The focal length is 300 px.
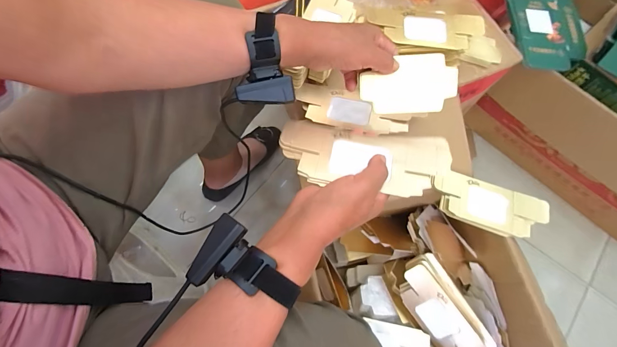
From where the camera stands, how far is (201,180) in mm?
786

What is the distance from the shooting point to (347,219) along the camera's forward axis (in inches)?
11.60

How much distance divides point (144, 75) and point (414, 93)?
0.34 meters

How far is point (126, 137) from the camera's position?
1.236 ft

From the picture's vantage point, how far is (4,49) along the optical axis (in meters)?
0.21

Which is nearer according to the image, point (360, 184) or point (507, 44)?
point (360, 184)

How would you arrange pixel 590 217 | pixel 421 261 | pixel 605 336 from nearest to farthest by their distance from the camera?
pixel 421 261, pixel 605 336, pixel 590 217

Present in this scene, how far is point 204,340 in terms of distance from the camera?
23.9cm

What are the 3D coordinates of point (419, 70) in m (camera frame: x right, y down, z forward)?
(0.153, -0.142, 0.420)

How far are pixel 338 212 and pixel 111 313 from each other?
0.31 meters

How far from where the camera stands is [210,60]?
32.1cm

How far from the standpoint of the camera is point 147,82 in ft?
1.05

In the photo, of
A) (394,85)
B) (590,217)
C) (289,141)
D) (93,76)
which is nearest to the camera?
(93,76)

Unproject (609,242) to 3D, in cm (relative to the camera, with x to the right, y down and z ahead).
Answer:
(78.1, 17.8, 78.9)

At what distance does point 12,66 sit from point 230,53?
174mm

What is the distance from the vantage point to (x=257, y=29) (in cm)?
33.2

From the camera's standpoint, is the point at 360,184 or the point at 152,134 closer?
the point at 360,184

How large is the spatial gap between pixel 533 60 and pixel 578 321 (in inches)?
25.05

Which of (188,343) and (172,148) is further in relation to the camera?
(172,148)

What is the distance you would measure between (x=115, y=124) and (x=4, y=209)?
0.443ft

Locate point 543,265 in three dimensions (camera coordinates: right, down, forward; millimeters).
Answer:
(596, 233, 769)

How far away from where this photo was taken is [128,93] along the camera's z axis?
35.7cm

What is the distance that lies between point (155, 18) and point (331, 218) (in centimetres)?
25.3
